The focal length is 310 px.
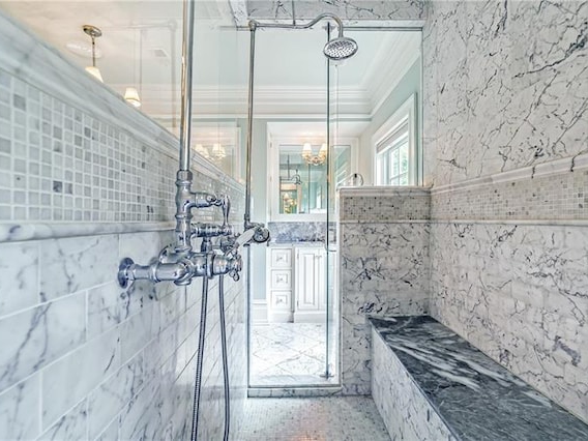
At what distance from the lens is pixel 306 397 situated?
6.20 feet

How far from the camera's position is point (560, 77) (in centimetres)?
91

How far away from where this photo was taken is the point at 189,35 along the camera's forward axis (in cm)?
79

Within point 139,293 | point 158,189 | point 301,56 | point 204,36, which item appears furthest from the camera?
point 301,56

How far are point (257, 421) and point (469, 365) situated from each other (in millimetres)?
1134

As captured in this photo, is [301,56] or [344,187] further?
[301,56]

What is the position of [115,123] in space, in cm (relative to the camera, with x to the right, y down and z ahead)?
(-34, -18, 61)

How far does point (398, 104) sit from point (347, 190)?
1.04 m

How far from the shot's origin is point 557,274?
916 millimetres

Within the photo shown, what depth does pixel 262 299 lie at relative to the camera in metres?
3.30

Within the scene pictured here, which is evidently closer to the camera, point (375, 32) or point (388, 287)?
point (388, 287)

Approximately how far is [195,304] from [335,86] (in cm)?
222

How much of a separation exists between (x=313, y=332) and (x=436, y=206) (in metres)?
1.76

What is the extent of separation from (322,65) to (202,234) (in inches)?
94.9

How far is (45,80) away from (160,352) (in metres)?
0.63

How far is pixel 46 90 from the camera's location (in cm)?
44

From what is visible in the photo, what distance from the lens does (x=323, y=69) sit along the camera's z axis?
286 centimetres

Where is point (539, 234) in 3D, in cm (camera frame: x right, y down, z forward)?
(82, 5, 99)

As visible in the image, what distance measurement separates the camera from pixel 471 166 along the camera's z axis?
1399mm

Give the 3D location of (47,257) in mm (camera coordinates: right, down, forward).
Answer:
(-338, 50, 441)

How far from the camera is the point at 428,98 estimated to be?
1874 mm

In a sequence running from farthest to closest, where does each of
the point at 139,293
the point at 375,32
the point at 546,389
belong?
the point at 375,32 > the point at 546,389 > the point at 139,293

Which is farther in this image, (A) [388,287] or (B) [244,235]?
(A) [388,287]
